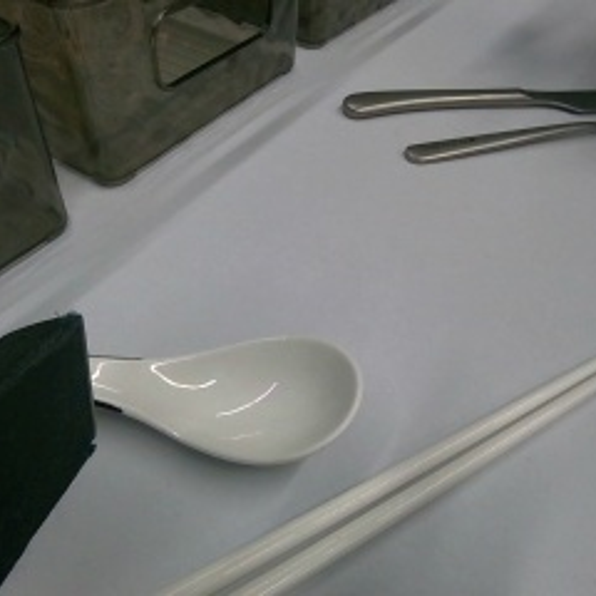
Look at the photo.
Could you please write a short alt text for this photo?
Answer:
Assorted utensils and translucent dark containers rest on a pale surface.
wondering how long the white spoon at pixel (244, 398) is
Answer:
67 mm
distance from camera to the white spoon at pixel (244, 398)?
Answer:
173 mm
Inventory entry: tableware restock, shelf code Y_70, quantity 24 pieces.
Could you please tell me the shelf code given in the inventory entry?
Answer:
The shelf code is Y_70.
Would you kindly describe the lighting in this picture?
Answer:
Rather dim, with a cool grey tone.
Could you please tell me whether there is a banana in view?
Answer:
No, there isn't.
